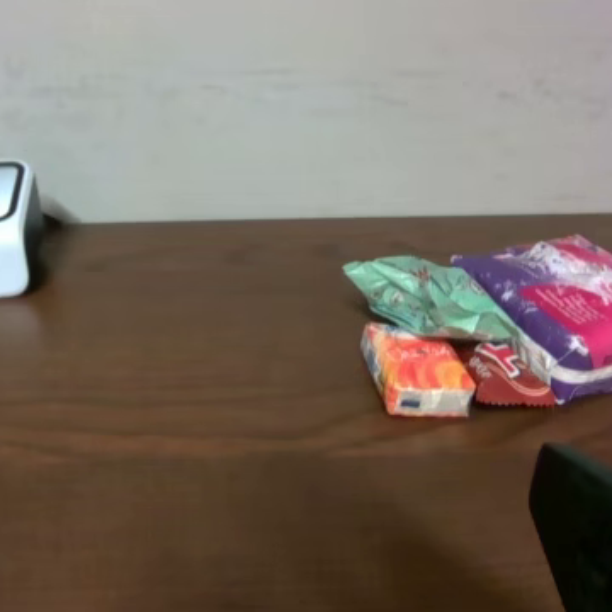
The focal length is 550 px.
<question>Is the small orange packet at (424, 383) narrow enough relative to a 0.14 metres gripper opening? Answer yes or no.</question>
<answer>Yes.</answer>
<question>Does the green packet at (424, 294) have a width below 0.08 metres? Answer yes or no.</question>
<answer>Yes.</answer>
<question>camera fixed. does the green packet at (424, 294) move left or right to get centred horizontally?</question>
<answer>left</answer>
